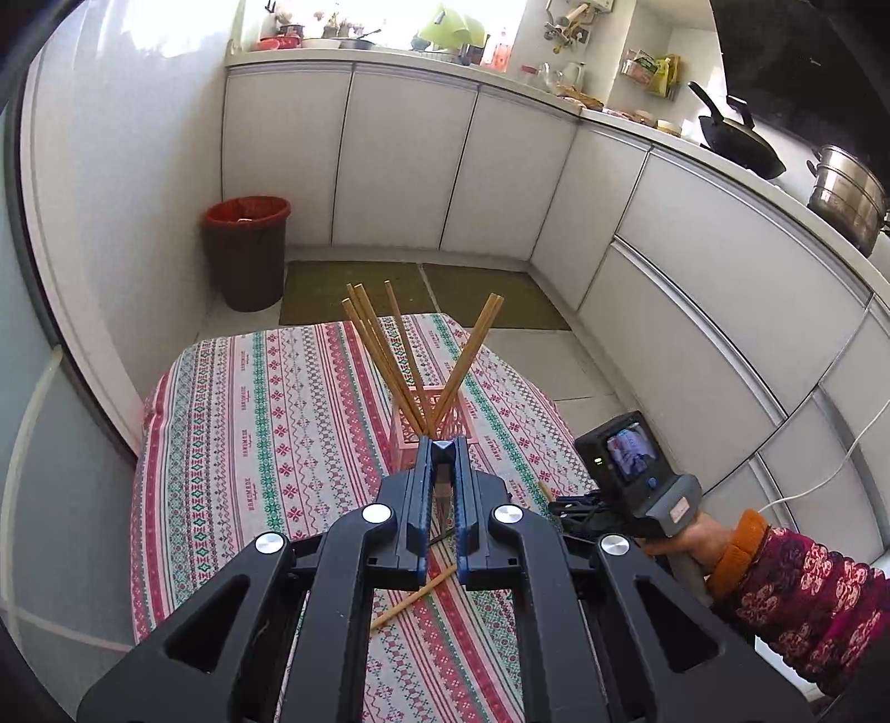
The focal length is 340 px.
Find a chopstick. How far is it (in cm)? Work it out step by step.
Position in the image: (493, 305)
Edge pixels: (432, 426), (497, 295)
Size in pixels = sqrt((497 - 432)**2 + (426 - 295)**2) = 146 px
Actual size ~ 15.6 cm
Depth = focal length * actual size / size in pixels = 340 * 15.6 / 146 = 36.3 cm
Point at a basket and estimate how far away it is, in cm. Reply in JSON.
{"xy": [403, 442], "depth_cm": 31.1}
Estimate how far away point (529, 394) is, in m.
0.543
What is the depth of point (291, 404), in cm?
42.7
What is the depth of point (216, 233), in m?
0.723
